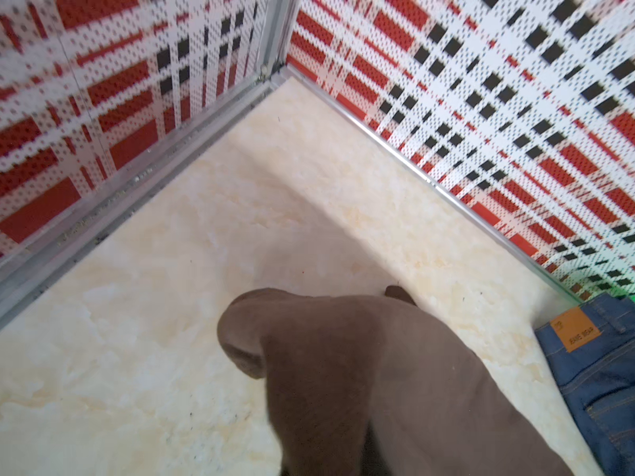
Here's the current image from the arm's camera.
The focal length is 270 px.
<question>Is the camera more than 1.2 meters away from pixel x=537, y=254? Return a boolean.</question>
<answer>False</answer>
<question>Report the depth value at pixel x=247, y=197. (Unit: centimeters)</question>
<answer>Approx. 35.2 centimeters</answer>
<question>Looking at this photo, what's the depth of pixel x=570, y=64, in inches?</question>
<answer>Approx. 13.4 inches</answer>
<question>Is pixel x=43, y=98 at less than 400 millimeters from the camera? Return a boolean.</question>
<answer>True</answer>
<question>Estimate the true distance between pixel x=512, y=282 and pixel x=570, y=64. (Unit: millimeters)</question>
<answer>Approx. 341 millimeters</answer>
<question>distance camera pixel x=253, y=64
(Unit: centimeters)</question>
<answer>Approx. 49.4 centimeters</answer>
